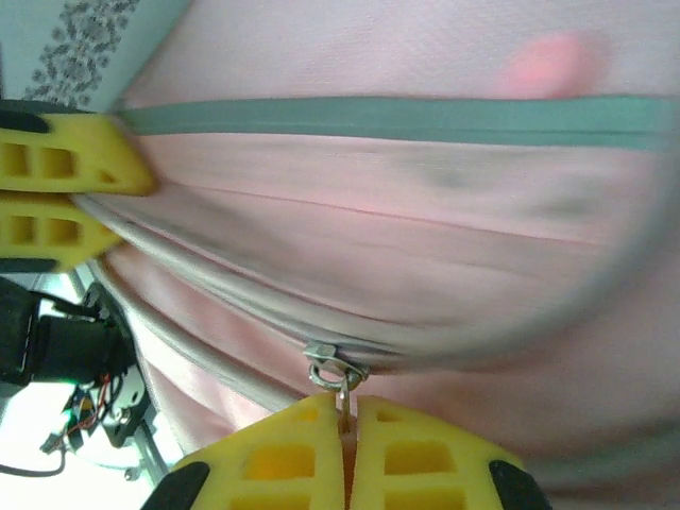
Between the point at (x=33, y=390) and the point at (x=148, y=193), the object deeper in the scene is the point at (x=33, y=390).
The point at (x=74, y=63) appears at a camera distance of 56 cm.
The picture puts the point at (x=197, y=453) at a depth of 7 cm.
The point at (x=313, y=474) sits 6 cm from the camera.
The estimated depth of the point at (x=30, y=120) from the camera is 13 cm.
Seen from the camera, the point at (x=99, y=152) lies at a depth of 14 cm.
